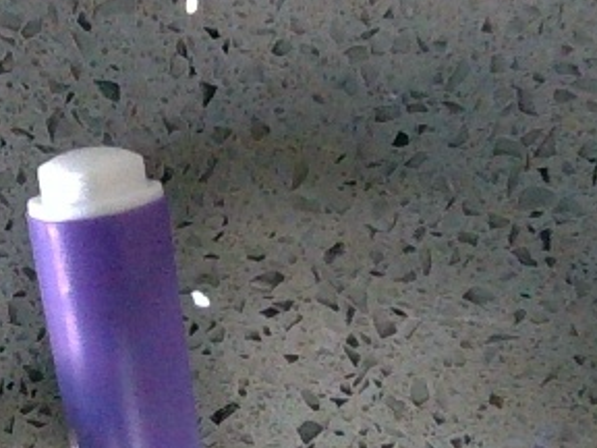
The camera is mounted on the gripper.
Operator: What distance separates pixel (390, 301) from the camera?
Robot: 100 millimeters.
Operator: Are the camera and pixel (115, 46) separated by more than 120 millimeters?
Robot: Nope.
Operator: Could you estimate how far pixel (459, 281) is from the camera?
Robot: 101 millimeters.
